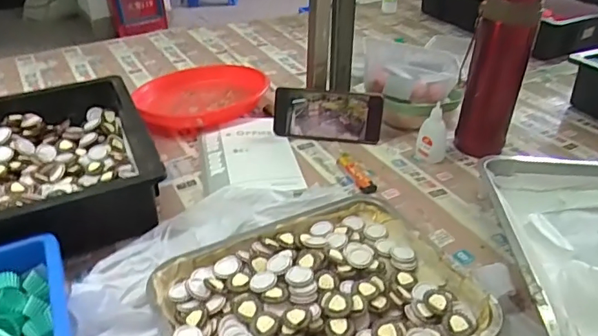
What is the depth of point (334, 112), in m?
0.757
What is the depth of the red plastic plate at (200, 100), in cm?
88.4
